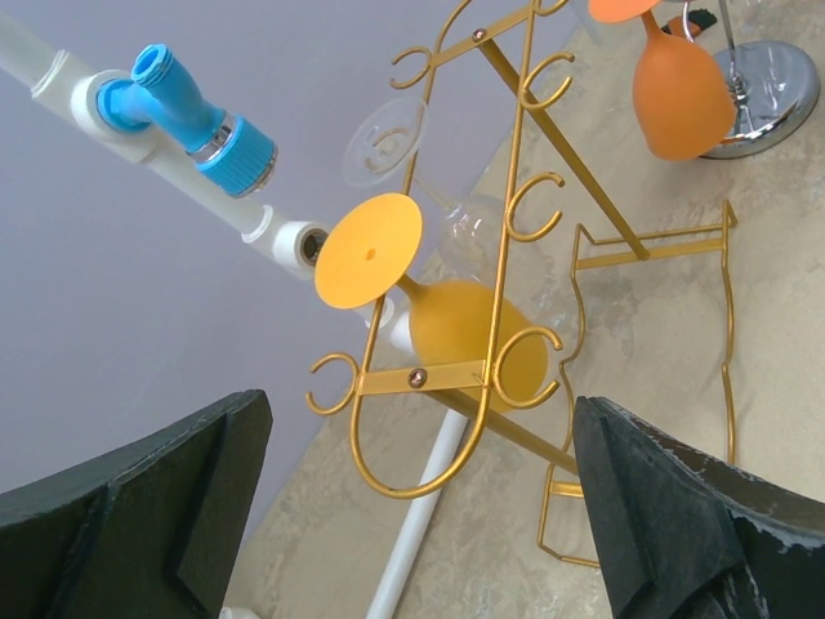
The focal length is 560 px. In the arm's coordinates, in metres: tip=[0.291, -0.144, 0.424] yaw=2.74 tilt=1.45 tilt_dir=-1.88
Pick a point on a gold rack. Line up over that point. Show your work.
Gold rack: at (437, 381)
Where the gripper would land: (732, 580)
Offset right in the image ≈ -0.048 m
Offset up in the image ≈ 0.051 m
Image right, in the arm's axes = (cos(yaw), sin(yaw)) = (cos(2.74), sin(2.74)) = (-0.920, 0.391)
Image up, in the arm's axes = (-sin(yaw), cos(yaw)) = (-0.391, -0.920)
Move = offset right * image right + offset up * image up = -0.048 * (-0.920, 0.391) + 0.051 * (-0.391, -0.920) = (0.024, -0.066) m
Target = tip + move = (0.291, -0.144) + (0.024, -0.066) = (0.315, -0.210) m
Length of the move = sqrt(0.024^2 + (-0.066)^2) = 0.070 m
Lined up already (within 0.02 m)? 0.070 >= 0.02, so no
